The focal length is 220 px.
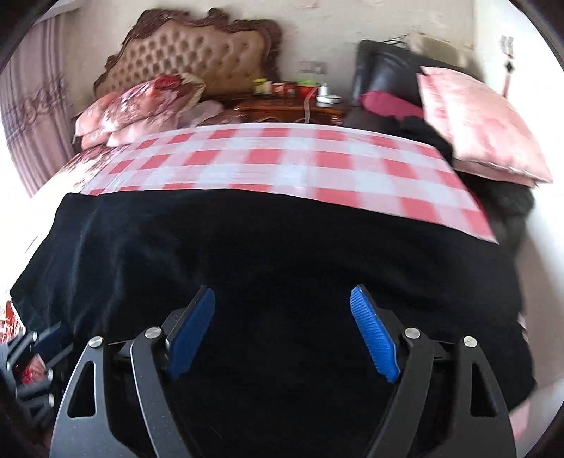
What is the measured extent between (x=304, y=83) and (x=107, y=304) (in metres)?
1.391

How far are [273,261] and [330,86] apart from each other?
145.1cm

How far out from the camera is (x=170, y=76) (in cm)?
88.5

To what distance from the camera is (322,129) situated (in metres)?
0.431

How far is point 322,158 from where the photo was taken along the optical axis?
337mm

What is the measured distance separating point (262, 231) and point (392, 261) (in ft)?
0.413

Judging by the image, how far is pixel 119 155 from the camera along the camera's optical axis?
1.422 feet

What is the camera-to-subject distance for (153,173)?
338 mm

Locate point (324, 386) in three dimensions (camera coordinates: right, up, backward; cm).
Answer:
(2.7, -10.3, -11.9)

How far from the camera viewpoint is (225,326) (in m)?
0.150

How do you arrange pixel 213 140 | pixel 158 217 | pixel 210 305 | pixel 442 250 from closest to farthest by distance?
pixel 210 305 < pixel 442 250 < pixel 158 217 < pixel 213 140

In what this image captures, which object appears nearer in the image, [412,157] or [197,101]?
[412,157]

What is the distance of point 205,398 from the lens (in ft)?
0.368

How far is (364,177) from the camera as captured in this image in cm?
30.0

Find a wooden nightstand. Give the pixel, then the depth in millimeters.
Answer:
[292,109], 971 millimeters

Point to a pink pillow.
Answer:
(482, 123)

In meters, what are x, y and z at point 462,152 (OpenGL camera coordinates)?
(0.575, 0.265, -0.487)

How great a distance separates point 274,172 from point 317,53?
1317mm

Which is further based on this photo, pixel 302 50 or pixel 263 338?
pixel 302 50
